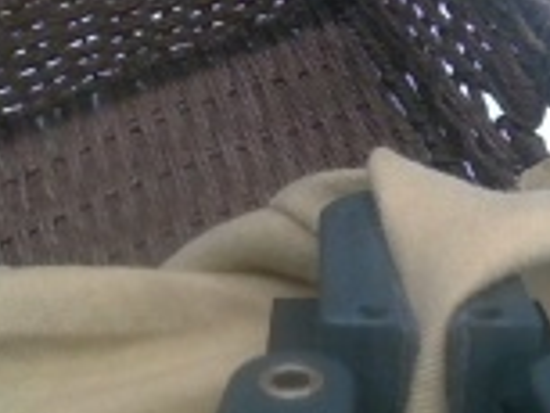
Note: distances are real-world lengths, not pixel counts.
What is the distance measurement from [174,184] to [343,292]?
25.6 centimetres

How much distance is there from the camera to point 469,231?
9.4cm

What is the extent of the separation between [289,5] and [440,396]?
315 mm

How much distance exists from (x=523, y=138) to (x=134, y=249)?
15.8cm

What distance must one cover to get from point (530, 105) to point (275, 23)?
161 mm

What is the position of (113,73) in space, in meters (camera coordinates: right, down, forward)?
(-0.074, -0.062, 0.367)

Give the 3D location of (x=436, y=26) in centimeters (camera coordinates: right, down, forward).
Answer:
(6.3, -6.9, 29.9)

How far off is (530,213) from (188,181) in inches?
9.93

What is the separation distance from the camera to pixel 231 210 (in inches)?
12.86

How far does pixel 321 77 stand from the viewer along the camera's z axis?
362 mm

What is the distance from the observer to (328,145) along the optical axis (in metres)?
0.341

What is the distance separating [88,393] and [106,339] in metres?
0.012

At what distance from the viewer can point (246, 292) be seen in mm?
137

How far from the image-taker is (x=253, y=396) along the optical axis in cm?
7.1

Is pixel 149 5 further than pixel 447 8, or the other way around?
pixel 149 5

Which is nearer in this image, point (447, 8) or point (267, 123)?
point (447, 8)

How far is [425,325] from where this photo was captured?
8.7 cm

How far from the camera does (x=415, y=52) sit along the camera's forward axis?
0.323m

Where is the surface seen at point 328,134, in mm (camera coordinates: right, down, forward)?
(24, -32, 344)

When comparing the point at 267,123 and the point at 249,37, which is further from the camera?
the point at 249,37

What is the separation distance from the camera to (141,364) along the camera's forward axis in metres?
0.133

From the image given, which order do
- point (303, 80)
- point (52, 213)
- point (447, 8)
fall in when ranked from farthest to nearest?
point (303, 80)
point (52, 213)
point (447, 8)

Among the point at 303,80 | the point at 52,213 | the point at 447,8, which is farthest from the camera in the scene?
the point at 303,80
